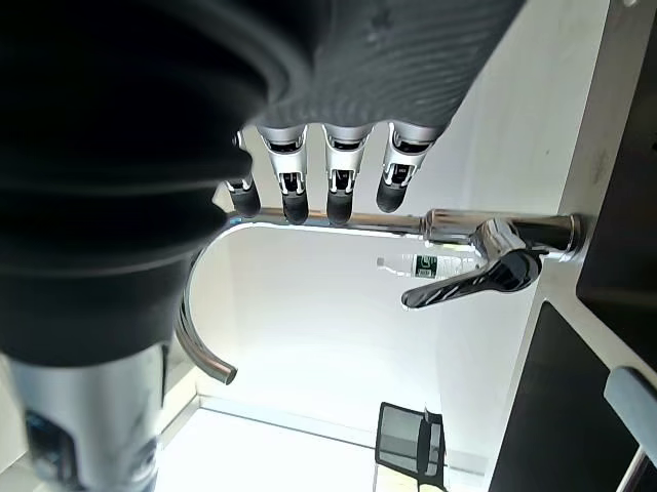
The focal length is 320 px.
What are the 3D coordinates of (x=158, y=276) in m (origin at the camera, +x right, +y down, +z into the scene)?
(-0.029, 0.002, 0.061)

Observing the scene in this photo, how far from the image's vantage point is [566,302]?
0.322 m

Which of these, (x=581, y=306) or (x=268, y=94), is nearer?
(x=268, y=94)

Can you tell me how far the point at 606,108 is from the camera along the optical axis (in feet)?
0.918

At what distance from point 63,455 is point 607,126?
0.408 meters

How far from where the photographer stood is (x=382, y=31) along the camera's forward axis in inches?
2.39

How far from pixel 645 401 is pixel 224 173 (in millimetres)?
282

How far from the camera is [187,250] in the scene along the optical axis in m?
0.063

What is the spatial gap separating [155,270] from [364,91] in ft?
0.200

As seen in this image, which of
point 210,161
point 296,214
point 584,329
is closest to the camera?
point 210,161

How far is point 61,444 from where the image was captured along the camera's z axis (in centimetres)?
6.2

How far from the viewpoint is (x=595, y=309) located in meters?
0.288

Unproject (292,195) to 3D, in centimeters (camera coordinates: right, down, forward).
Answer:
(-1.1, -3.9, 17.9)

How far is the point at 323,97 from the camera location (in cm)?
7.7

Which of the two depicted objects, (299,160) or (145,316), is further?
(299,160)

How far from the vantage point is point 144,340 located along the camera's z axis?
0.064 m

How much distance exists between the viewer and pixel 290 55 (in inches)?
2.42

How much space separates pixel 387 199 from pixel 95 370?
157mm

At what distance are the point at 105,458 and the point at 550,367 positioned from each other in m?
0.473

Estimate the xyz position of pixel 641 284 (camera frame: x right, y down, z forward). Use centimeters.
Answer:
(29.5, 1.6, 28.5)

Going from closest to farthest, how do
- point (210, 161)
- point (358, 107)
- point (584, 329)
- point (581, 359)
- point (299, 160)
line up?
point (210, 161), point (358, 107), point (299, 160), point (584, 329), point (581, 359)

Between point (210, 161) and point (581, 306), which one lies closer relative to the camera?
point (210, 161)

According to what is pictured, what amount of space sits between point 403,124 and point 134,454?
0.107 m
